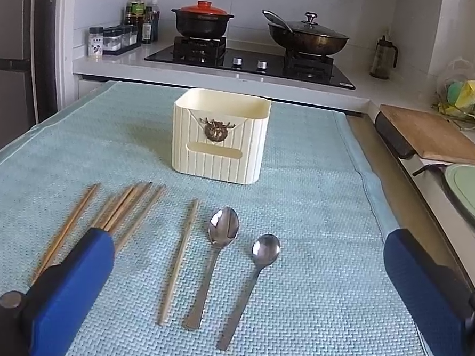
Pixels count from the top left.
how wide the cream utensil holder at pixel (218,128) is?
0.159 m
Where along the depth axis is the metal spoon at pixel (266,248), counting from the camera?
0.408 m
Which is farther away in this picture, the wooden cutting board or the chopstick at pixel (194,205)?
the wooden cutting board
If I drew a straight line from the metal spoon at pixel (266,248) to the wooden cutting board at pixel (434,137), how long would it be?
0.532 m
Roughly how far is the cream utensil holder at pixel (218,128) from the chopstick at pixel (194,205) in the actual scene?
0.133 m
